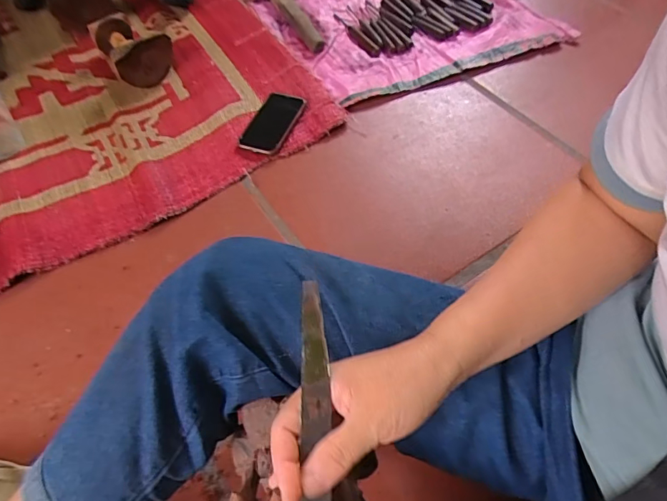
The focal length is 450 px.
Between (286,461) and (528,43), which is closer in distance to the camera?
(286,461)

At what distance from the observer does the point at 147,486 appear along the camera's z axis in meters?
0.33

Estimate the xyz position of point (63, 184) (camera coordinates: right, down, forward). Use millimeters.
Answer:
(-440, -108, 734)

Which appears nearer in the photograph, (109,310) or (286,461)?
(286,461)

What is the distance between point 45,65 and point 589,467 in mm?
1093

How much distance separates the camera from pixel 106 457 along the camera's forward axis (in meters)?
0.33

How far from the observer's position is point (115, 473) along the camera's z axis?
1.066 feet

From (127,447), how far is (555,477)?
316 mm

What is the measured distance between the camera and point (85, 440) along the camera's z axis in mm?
330

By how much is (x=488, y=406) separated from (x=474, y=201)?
1.446 feet

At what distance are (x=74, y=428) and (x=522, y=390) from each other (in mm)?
344

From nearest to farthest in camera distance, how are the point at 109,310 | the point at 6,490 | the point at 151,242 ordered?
the point at 6,490 < the point at 109,310 < the point at 151,242

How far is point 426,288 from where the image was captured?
403 mm

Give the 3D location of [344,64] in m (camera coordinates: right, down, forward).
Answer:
(0.023, -0.381, 0.925)

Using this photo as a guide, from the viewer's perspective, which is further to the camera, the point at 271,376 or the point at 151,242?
the point at 151,242

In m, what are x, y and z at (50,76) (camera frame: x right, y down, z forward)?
(-0.557, -0.343, 0.887)

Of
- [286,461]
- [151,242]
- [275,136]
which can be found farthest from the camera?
[275,136]

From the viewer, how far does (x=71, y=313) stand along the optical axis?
1.957ft

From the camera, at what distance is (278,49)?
94.1cm

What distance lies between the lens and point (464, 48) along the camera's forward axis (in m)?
0.95

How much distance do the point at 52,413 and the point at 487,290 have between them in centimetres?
51.6

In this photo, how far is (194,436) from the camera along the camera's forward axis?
1.119 feet

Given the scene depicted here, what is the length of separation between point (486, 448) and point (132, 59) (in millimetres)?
822
